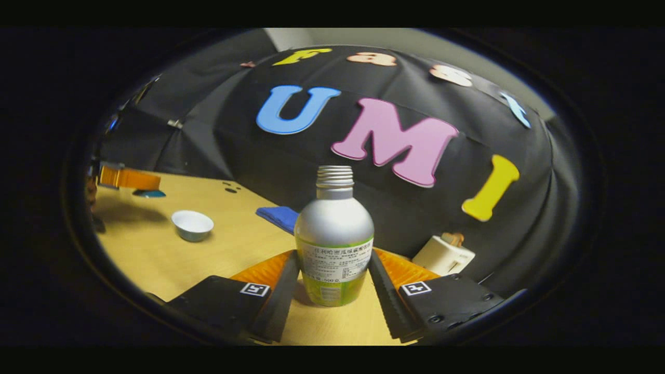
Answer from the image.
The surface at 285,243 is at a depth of 14.9 in.
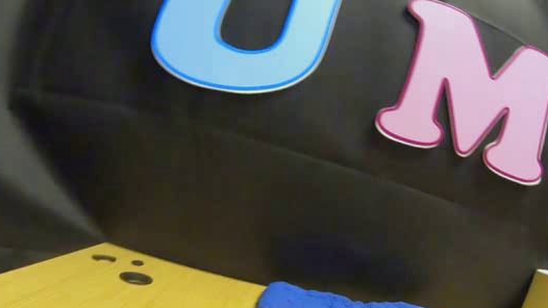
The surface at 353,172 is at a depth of 23.3 in.
